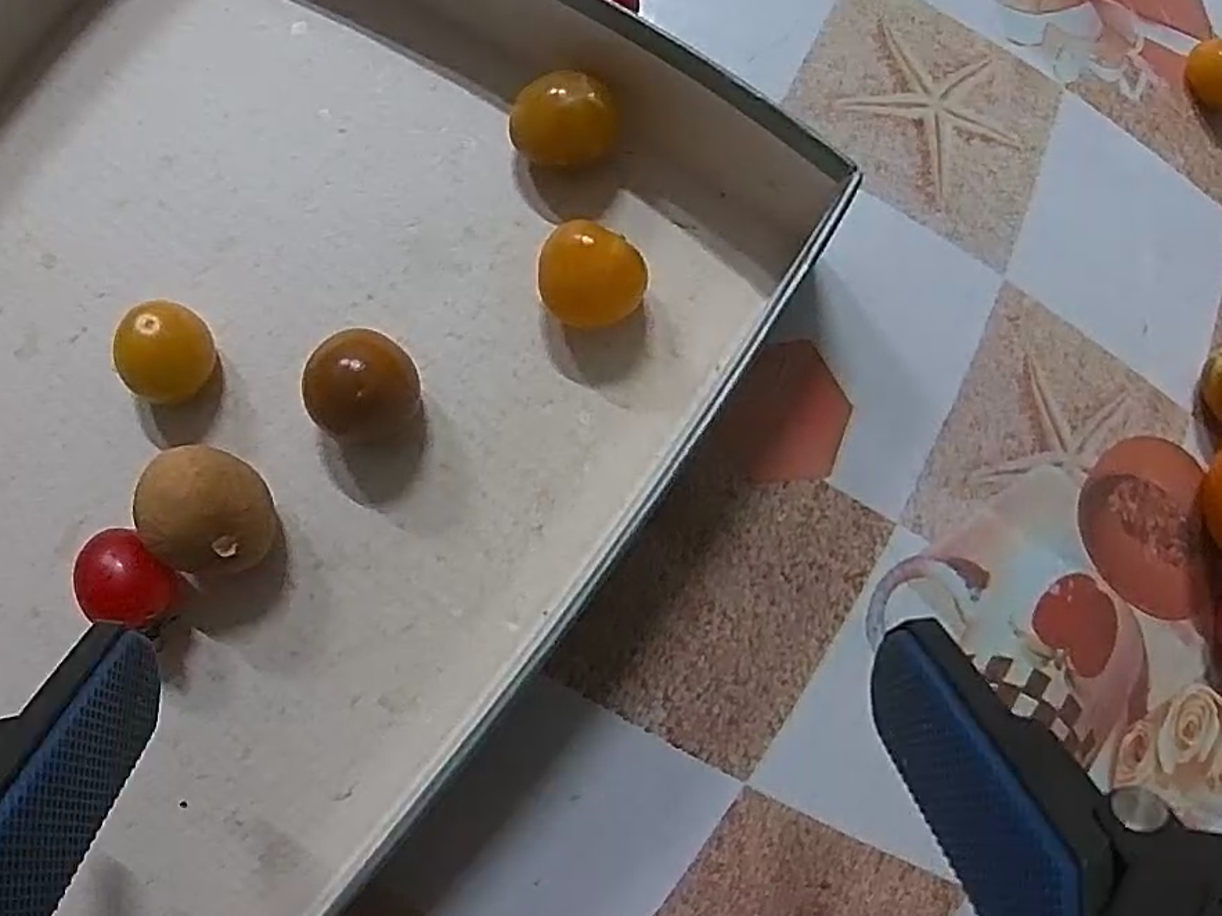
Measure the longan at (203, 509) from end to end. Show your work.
True span ≈ 2.6 cm
Endpoints: (188, 446), (221, 579)
Apparent span = √((221 - 188)² + (579 - 446)²) = 137 px
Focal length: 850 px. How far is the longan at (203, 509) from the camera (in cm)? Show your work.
Distance = focal length × true span / apparent span = 850 × 2.6 / 137 = 16.1 cm
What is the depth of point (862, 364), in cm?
17.4
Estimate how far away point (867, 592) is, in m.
0.165
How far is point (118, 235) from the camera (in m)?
0.188
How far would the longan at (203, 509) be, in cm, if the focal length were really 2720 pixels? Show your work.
Distance = focal length × true span / apparent span = 2720 × 2.6 / 137 = 51.6 cm
